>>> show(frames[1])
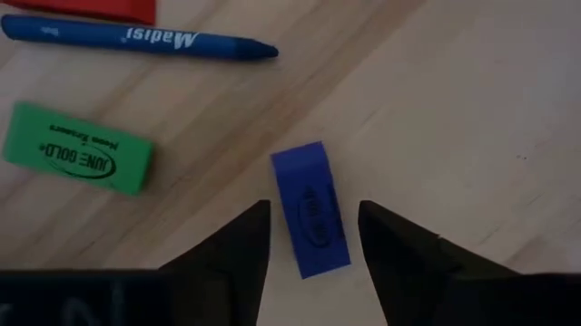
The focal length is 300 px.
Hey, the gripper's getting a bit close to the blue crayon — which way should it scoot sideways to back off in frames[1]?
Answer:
right
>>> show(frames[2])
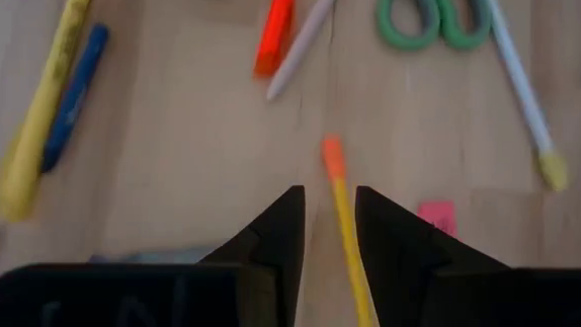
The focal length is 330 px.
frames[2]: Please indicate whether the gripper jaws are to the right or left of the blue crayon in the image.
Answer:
right
